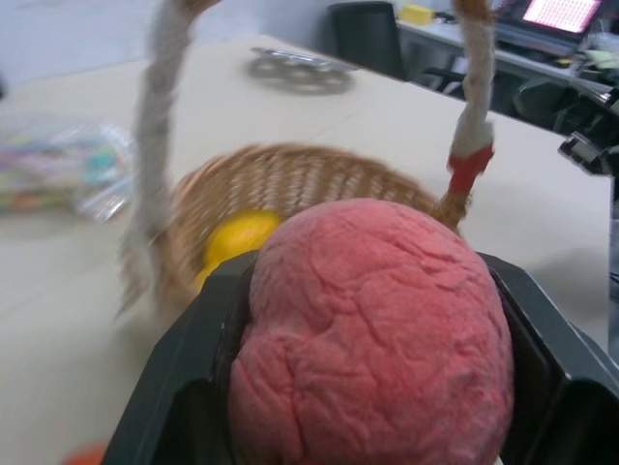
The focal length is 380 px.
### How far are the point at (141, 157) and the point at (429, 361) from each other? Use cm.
Estimated: 16.1 cm.

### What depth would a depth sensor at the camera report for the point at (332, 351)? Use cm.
About 5.7 cm.

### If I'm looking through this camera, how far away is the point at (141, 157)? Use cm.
That's 17.4 cm.

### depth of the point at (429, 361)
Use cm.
5.5 cm.

